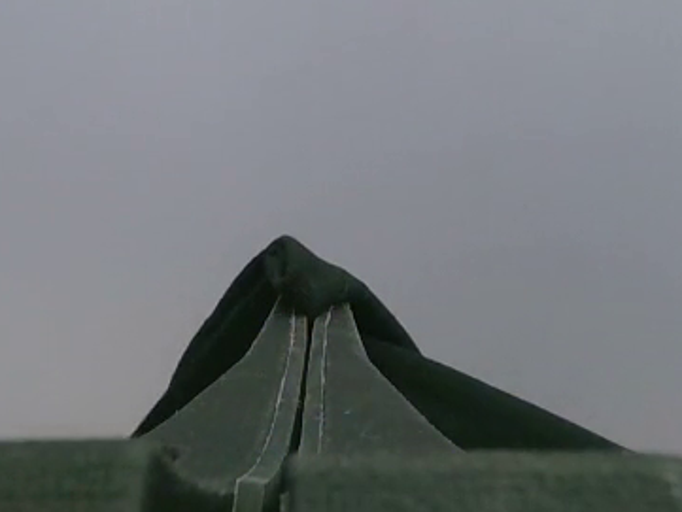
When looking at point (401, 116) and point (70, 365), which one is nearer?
point (401, 116)

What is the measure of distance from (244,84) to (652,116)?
0.962 feet

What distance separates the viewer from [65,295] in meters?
0.600

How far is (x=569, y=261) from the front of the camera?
1.933ft

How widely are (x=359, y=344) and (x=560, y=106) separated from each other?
1.477 ft

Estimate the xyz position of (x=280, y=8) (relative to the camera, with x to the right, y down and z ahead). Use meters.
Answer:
(-0.040, -0.163, 0.480)

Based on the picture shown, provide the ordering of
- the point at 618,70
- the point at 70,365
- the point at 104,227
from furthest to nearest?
the point at 70,365, the point at 104,227, the point at 618,70

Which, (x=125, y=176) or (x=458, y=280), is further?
(x=458, y=280)

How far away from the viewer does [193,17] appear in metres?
0.482

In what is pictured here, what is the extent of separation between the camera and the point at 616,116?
52.6 cm

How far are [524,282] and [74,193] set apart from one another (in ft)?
1.171

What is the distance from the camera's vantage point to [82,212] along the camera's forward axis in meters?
0.560

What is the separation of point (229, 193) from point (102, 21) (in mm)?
149

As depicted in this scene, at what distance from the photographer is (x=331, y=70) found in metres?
0.504

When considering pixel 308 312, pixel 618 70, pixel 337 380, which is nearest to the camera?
pixel 337 380

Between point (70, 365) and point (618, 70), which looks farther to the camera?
point (70, 365)

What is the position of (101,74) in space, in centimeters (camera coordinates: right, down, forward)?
(-16.5, -12.5, 50.2)

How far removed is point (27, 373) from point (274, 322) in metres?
0.581

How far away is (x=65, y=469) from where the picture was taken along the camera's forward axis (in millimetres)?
34

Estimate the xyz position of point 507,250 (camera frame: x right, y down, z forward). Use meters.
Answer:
(0.131, -0.005, 0.583)

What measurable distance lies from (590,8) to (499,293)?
23.3 centimetres

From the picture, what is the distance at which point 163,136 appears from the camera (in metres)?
0.527

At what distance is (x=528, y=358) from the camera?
637 mm
